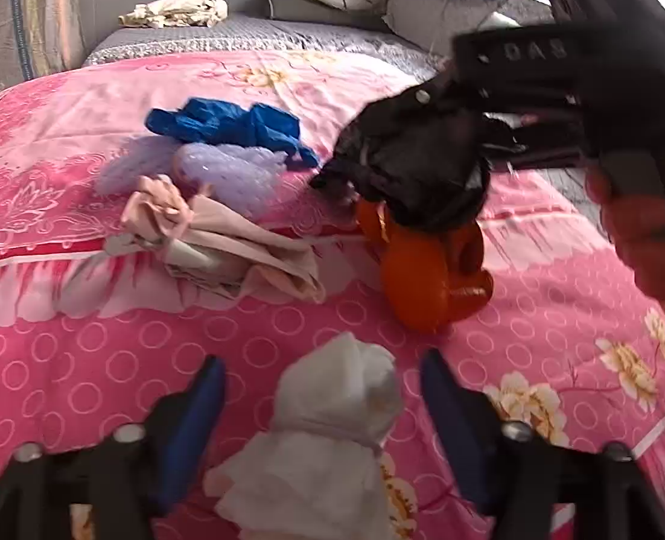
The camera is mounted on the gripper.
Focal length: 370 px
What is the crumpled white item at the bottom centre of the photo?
It is a bundle of white tissue or thin cloth, gathered in around its middle.
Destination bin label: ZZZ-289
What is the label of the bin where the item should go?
The item should go in the bin labelled ZZZ-289.
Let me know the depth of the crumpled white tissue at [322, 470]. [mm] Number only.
85
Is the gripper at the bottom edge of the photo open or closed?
It is open.
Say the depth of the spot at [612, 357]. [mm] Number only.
161
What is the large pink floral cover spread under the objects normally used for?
It is normally used to cover a bed and keep a sleeper warm.
